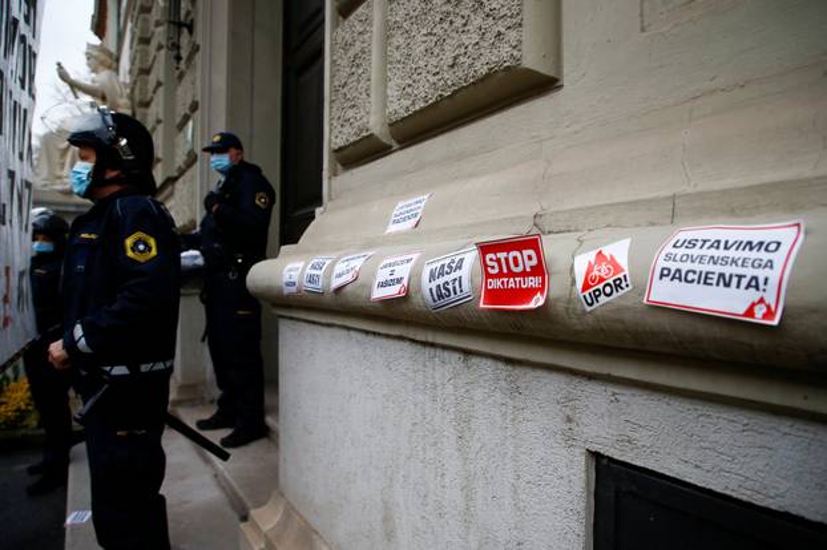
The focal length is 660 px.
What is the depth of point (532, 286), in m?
1.425
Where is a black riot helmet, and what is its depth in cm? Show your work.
Position in the image: (117, 146)
Endpoints: (81, 116), (156, 187)
Size in pixels = sqrt((156 - 81)^2 + (187 - 116)^2) = 103 px
Real size ≈ 36.9 cm
Depth = focal length * real size / size in pixels = 660 * 36.9 / 103 = 236.4 cm
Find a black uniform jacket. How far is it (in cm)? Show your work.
Position in the image: (121, 283)
Endpoints: (115, 364), (129, 189)
Size in pixels = sqrt((129 - 115)^2 + (364 - 189)^2) = 176 px
Real size ≈ 59.2 cm
Depth = focal length * real size / size in pixels = 660 * 59.2 / 176 = 222.0 cm
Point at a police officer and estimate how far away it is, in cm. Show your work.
Position in the image: (230, 291)
Endpoints: (233, 134), (238, 445)
Size in pixels = sqrt((238 - 233)^2 + (445 - 134)^2) = 311 px
Real size ≈ 159.8 cm
Depth = focal length * real size / size in pixels = 660 * 159.8 / 311 = 339.1 cm
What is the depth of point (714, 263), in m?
1.186
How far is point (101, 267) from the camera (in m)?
2.220
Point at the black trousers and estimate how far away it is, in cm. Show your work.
Position in the image: (236, 347)
Endpoints: (225, 271), (247, 428)
Size in pixels = sqrt((247 - 225)^2 + (428 - 271)^2) = 159 px
Real size ≈ 81.2 cm
Depth = focal length * real size / size in pixels = 660 * 81.2 / 159 = 337.1 cm
